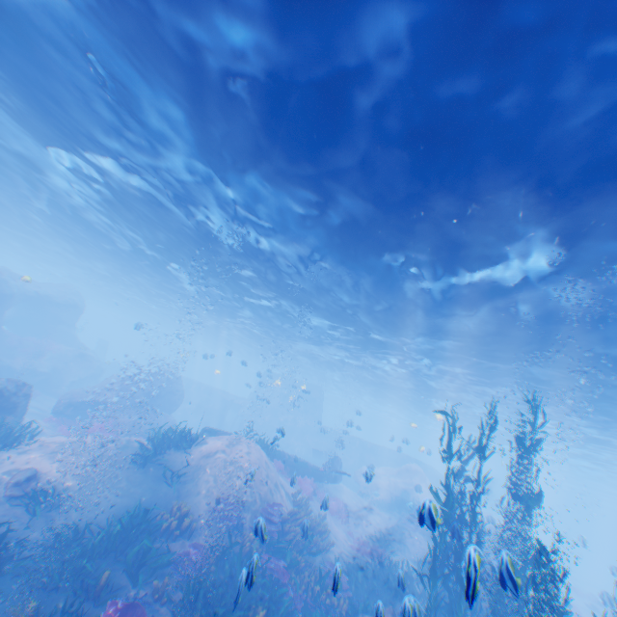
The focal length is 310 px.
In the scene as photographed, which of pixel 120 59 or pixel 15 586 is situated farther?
pixel 120 59

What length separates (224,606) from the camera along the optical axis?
27.6 feet

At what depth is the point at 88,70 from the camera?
9430 mm

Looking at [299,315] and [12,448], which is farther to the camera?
[299,315]

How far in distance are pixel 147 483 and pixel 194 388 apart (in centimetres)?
3021

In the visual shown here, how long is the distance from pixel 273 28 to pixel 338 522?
944 inches

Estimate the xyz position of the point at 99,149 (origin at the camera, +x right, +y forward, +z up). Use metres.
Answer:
(-8.80, 13.00, 6.68)

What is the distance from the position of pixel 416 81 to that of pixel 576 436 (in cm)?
3376

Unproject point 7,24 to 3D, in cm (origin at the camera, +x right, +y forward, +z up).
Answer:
(-872, 893, 822)

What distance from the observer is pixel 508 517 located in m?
9.94

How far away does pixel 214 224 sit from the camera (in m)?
15.3

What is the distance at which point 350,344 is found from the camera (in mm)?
25953

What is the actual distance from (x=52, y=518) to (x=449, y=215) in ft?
50.7

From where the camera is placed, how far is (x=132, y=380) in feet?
77.5

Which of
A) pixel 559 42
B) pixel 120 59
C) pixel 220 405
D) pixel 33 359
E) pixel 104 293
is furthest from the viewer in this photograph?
pixel 104 293

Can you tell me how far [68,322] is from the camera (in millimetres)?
33750

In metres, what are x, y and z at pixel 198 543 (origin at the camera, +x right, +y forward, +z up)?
(-3.57, 9.98, -7.60)

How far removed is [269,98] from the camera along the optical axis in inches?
322

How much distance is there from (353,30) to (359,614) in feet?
52.8

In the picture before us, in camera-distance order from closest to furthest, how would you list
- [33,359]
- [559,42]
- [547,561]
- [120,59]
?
1. [559,42]
2. [547,561]
3. [120,59]
4. [33,359]

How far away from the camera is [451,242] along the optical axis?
1069cm

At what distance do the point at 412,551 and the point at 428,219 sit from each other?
22.1 meters

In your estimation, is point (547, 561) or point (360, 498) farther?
point (360, 498)
